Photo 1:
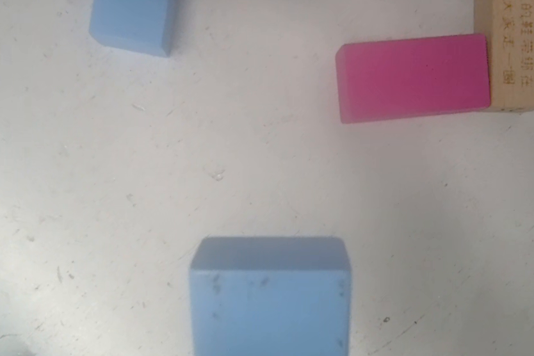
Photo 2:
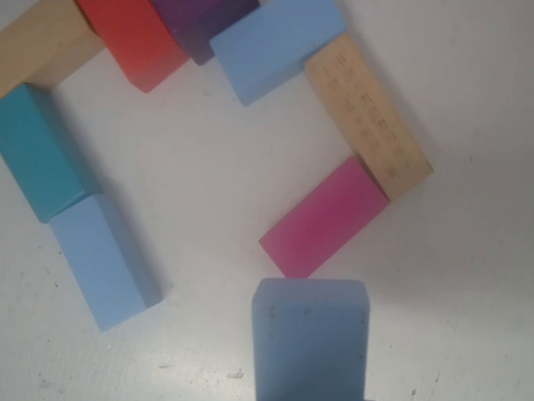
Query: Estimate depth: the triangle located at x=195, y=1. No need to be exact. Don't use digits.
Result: thirteen centimetres
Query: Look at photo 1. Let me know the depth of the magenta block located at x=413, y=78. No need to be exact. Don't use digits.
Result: seventeen centimetres
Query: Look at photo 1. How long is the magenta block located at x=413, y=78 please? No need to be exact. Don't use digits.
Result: six centimetres
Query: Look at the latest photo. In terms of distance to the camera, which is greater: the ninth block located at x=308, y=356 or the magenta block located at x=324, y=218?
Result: the magenta block
